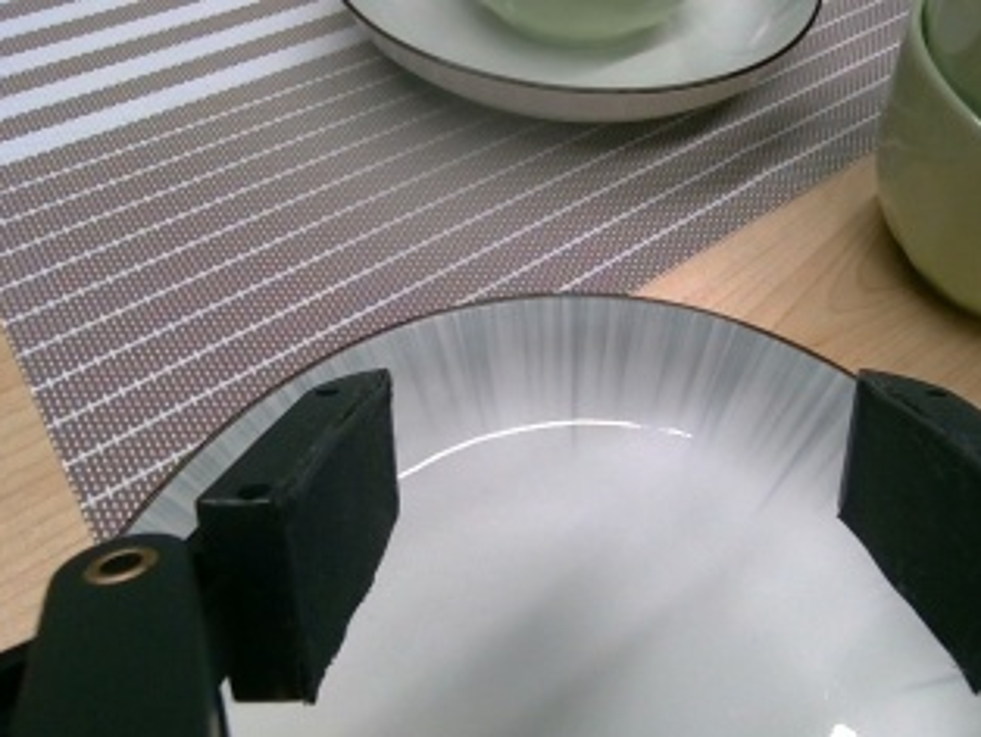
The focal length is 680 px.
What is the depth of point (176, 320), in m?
0.19
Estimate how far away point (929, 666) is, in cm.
13.4
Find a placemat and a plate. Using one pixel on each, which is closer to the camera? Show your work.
Placemat: pixel (232, 198), depth: about 21.1 cm
Plate: pixel (617, 70), depth: about 24.9 cm
Depths: 21.1 < 24.9
Closer to the camera: placemat
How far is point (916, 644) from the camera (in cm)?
13.6
